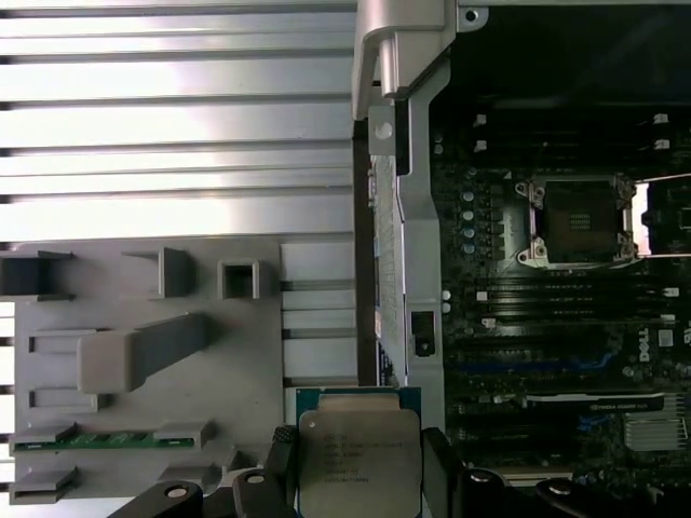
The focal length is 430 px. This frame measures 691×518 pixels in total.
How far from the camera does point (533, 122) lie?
1.116 ft

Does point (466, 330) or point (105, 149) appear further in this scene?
point (105, 149)

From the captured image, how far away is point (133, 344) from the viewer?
213mm

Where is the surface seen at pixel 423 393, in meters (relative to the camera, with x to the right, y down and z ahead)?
(0.034, 0.056, 0.185)

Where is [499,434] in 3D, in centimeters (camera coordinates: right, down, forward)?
(12.0, 13.4, 33.3)

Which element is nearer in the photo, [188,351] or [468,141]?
[188,351]

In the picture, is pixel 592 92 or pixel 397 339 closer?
pixel 397 339

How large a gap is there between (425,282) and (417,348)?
0.095ft

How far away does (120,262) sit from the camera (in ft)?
1.15

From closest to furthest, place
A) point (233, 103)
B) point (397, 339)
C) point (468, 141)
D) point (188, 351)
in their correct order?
point (397, 339)
point (188, 351)
point (468, 141)
point (233, 103)

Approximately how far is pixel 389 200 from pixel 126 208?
243 millimetres

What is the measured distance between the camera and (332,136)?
0.36m

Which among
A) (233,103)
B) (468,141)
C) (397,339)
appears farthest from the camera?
(233,103)

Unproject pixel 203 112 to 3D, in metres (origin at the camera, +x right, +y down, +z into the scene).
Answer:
(-0.121, -0.128, 0.360)

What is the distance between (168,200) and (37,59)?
0.17 meters

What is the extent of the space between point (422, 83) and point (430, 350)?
12.7 cm

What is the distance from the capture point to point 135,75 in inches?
14.17

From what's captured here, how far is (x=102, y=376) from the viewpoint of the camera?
208 mm

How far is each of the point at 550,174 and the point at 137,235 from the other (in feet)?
1.12

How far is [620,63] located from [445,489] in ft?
0.95

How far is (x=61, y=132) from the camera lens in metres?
0.36

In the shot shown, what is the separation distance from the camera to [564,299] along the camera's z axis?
1.106 feet

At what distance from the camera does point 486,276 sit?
33.7cm
